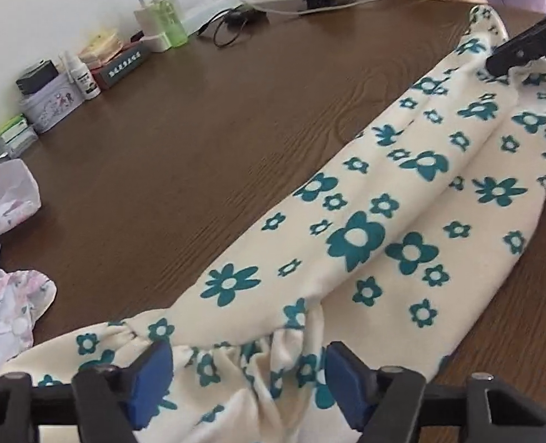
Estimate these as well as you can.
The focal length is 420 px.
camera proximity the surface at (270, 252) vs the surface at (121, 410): the surface at (121, 410)
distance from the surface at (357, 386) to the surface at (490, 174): 188 millimeters
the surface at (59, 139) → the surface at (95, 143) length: 117 millimeters
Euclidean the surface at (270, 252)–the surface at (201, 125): 234 millimeters
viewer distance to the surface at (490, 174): 230 millimeters
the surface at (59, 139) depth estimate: 539 millimeters
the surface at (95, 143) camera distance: 471 millimeters
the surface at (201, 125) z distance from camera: 407 millimeters
